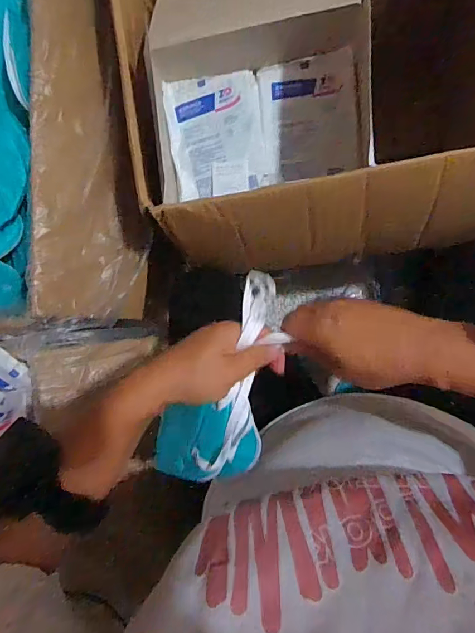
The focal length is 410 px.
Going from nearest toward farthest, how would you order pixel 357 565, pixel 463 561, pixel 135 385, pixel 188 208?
1. pixel 463 561
2. pixel 357 565
3. pixel 135 385
4. pixel 188 208

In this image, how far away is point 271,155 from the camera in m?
0.584

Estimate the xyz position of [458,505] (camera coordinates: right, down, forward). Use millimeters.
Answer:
(135, 115, 252)

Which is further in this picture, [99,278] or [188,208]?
[99,278]

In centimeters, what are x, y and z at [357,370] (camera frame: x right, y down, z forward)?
(8.7, 3.9, 30.1)

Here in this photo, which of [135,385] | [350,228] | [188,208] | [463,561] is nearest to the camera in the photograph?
[463,561]

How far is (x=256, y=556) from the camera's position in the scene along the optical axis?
25.2 centimetres

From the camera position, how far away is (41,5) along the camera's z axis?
537 millimetres

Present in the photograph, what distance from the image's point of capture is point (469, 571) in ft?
0.698

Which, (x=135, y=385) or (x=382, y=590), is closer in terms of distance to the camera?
(x=382, y=590)

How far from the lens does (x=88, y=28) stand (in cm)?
59.5

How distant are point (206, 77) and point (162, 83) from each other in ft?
0.202

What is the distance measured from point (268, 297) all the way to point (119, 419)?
0.194m

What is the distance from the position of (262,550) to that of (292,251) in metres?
0.398

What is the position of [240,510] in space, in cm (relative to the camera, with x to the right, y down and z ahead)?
(0.2, 13.6, 29.0)

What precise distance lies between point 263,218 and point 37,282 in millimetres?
297

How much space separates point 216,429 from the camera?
1.124 ft

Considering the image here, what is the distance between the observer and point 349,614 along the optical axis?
220 mm

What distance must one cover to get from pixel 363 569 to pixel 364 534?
0.068 ft

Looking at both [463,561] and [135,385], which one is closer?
[463,561]

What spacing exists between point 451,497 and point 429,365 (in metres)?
0.084

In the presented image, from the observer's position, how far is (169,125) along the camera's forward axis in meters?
0.586

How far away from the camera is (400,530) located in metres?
0.244
